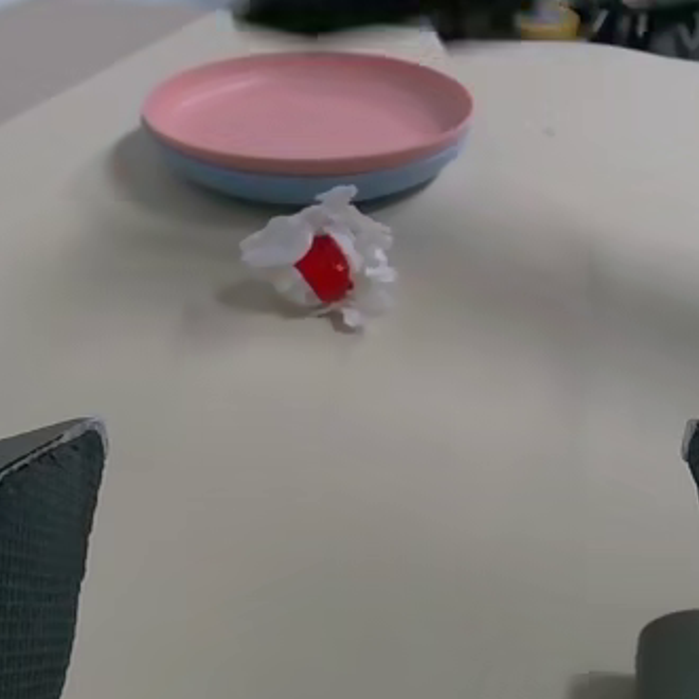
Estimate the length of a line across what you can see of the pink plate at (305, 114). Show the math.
True size ~ 18.7 cm
Endpoints: (142, 114), (471, 114)
Size in pixels = 471 - 142 = 329 px
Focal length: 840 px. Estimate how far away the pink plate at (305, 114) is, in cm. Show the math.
Depth = focal length * true size / size in pixels = 840 * 18.7 / 329 = 47.7 cm
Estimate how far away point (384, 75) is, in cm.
53.7
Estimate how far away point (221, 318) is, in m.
0.355
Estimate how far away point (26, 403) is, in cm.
31.0
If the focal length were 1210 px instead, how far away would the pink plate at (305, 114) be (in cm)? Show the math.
Depth = focal length * true size / size in pixels = 1210 * 18.7 / 329 = 68.8 cm
